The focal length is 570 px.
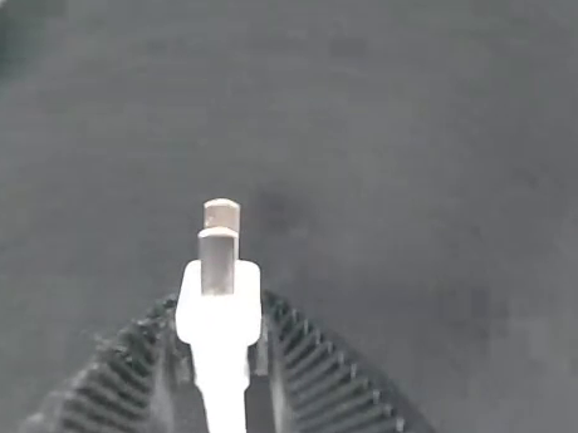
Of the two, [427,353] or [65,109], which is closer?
[65,109]

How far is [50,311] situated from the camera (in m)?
0.124

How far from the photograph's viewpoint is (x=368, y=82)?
13.0 centimetres

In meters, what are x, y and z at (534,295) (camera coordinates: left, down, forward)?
(-0.065, 0.021, 0.155)

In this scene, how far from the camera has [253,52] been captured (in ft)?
0.399

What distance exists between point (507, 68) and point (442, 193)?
0.106ft

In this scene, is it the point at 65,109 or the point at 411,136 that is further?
the point at 411,136

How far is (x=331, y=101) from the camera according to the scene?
0.422ft

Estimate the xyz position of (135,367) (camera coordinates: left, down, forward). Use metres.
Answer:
(0.027, 0.026, 0.098)

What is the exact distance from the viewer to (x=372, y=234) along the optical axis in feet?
0.456

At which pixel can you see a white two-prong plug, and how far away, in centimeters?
(224,266), 10.9 centimeters

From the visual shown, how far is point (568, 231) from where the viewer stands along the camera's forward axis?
15.3cm

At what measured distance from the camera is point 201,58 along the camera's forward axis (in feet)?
0.391

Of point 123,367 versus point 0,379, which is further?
point 0,379

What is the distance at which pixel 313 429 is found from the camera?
8.7 cm

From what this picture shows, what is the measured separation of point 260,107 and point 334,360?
0.057 m

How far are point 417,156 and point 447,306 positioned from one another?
0.041 m

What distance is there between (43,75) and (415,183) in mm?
86
